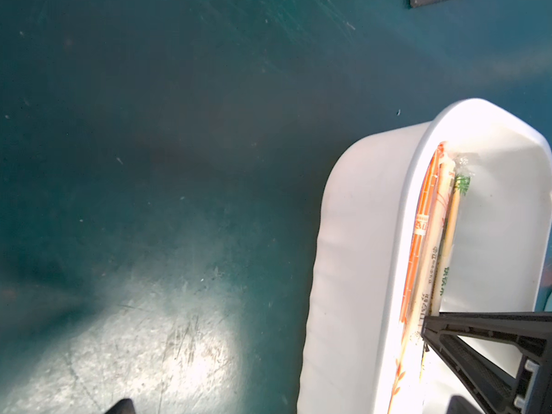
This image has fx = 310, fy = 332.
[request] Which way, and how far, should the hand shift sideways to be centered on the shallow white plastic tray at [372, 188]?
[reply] right: 1.3 inches
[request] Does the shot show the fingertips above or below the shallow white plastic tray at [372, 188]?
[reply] below
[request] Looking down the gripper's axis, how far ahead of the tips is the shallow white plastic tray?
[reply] about 2.3 inches
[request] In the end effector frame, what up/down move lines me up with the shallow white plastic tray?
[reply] up: 1.5 inches
